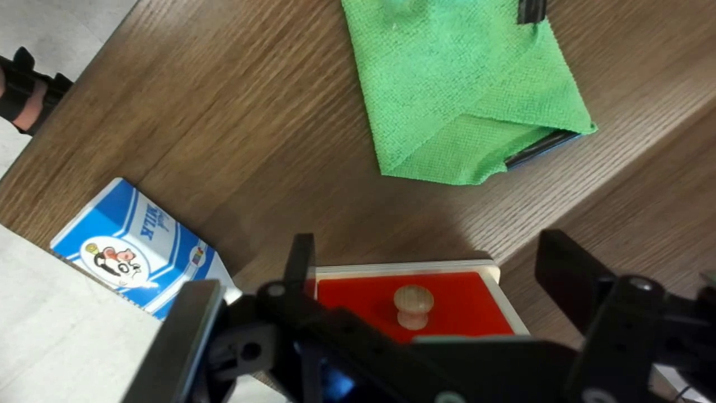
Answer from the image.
Weighing the spot at (651, 27) against the spot at (627, 184) for camera distance, the nearer is the spot at (651, 27).
Judging by eye, the spot at (589, 168) is 28 cm from the camera.
The closed drawer seen at (458, 304) is at a depth of 26 cm.
Between the closed drawer seen at (458, 304) and the spot at (589, 168), the distance is 13 cm.
From the camera, the spot at (585, 274) is more distant than the spot at (363, 339) by 4 cm.
The distance of the spot at (585, 274) from the spot at (651, 27) is about 19 cm.
The spot at (480, 281) sits 29 cm from the camera.
